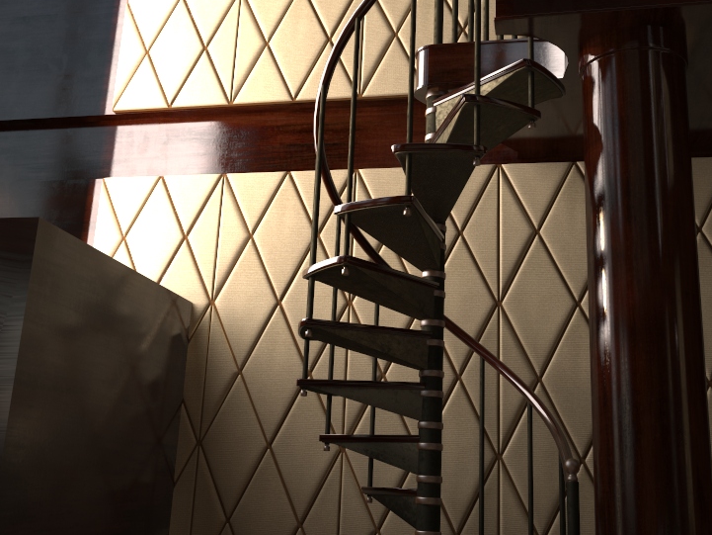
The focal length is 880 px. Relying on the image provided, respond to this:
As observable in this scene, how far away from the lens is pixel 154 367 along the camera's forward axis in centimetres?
340

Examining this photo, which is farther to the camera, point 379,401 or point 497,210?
point 497,210

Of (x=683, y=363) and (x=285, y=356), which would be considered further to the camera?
(x=285, y=356)

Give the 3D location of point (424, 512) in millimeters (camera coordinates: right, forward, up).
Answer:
(212, 2784, -765)

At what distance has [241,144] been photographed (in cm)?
402

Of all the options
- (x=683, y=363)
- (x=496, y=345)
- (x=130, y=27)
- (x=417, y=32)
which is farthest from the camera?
(x=130, y=27)

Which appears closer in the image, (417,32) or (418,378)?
(418,378)

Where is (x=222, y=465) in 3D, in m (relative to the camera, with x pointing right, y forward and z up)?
(-0.54, 3.55, -0.80)

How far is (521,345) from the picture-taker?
11.3ft

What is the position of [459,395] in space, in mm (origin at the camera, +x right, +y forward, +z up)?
(400, 3430, -492)

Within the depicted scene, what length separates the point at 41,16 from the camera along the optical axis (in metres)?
4.36

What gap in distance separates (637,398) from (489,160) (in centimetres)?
158

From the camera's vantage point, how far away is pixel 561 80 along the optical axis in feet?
9.90

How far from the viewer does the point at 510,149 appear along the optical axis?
3.74 m

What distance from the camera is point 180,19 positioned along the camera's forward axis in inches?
163

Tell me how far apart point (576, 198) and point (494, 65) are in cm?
74

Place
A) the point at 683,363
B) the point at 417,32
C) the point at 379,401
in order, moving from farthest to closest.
1. the point at 417,32
2. the point at 379,401
3. the point at 683,363

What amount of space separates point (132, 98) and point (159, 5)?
50 centimetres

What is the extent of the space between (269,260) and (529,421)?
1294mm

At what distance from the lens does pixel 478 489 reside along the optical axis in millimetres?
3332

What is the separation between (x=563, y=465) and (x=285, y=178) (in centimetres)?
175

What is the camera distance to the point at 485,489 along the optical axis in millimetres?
3329

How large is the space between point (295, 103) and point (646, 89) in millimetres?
1762
